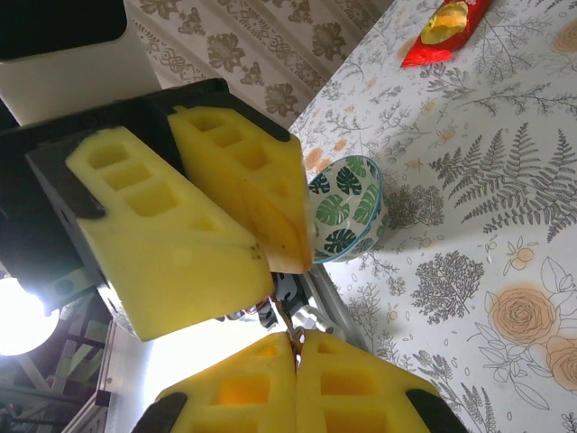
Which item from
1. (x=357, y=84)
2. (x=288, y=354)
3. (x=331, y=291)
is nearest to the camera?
(x=288, y=354)

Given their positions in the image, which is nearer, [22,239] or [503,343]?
[22,239]

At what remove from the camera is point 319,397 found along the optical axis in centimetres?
6.1

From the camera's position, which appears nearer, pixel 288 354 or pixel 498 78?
pixel 288 354

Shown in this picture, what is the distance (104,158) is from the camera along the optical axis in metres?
0.092

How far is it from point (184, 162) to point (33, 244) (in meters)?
0.056

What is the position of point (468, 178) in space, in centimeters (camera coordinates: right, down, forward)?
(16.1, -3.5, 31.9)

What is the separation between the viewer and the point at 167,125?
4.44 inches

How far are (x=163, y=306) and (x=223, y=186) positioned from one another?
0.038 metres

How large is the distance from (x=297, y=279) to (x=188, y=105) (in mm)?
333

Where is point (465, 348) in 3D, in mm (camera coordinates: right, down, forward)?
(127, 96, 253)

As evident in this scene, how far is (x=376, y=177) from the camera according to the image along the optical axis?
1.108 feet

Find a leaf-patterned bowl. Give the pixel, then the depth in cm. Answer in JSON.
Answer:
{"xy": [347, 207], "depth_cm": 40.3}

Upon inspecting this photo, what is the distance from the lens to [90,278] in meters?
0.133

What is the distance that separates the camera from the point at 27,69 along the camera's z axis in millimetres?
101

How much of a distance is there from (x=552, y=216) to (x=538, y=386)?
117 millimetres

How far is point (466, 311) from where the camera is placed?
10.42 inches

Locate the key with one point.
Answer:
(287, 320)

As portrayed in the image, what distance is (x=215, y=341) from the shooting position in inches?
19.84
